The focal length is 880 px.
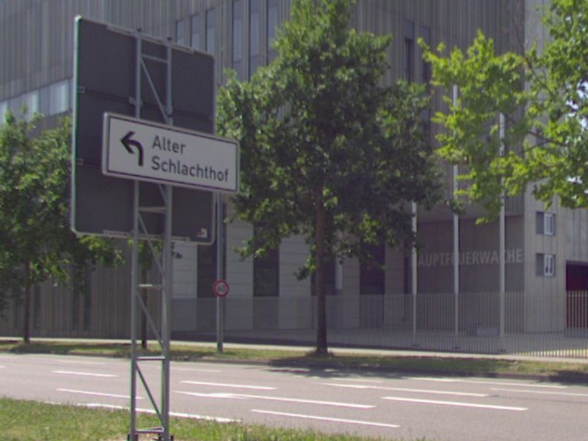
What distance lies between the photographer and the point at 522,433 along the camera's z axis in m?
10.4

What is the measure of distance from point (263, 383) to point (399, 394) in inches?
180

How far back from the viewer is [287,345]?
39.2 m

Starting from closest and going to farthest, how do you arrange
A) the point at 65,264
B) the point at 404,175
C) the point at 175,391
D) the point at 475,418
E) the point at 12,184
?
the point at 475,418, the point at 175,391, the point at 404,175, the point at 12,184, the point at 65,264

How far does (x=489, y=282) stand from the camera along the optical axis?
53139 mm

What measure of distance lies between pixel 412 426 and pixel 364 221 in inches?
788

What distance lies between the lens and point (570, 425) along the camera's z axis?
1114 centimetres

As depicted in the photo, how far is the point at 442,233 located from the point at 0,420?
46.9 meters

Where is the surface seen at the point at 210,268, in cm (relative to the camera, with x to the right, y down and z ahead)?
(-425, 251, 4821)

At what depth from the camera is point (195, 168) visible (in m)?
9.08

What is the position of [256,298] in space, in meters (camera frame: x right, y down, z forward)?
(-1.92, 4.26, 49.93)

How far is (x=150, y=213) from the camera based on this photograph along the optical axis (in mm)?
34759

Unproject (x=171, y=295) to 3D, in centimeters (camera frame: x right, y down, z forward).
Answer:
(-608, 378, 4637)

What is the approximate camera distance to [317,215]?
2881 centimetres

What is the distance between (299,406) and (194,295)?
33365 millimetres

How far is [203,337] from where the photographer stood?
4437 centimetres

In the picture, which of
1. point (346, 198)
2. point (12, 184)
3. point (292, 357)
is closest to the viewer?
point (346, 198)

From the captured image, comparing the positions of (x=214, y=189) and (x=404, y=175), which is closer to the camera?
(x=214, y=189)

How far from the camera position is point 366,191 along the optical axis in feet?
87.2

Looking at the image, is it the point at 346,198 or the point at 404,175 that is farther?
the point at 404,175

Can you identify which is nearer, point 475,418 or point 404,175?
point 475,418

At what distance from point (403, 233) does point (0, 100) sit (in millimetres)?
43255

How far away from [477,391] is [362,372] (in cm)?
736
